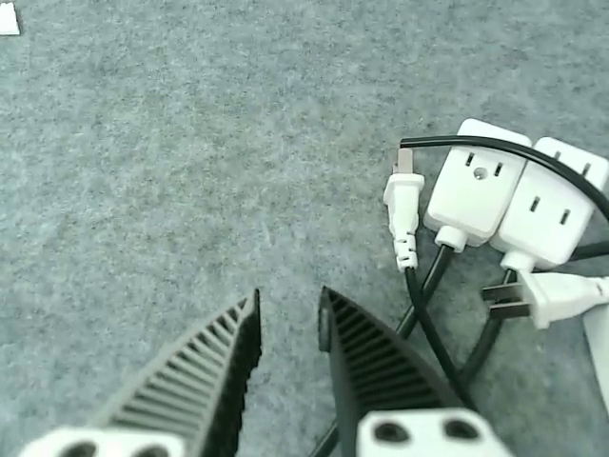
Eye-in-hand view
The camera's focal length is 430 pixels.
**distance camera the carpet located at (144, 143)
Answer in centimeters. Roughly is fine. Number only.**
20

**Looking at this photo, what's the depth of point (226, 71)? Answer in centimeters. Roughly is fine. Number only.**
21

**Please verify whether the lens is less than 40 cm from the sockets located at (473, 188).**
Yes

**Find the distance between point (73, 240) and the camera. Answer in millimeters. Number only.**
183

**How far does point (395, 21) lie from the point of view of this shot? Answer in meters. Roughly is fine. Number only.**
0.22

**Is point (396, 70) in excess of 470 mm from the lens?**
No

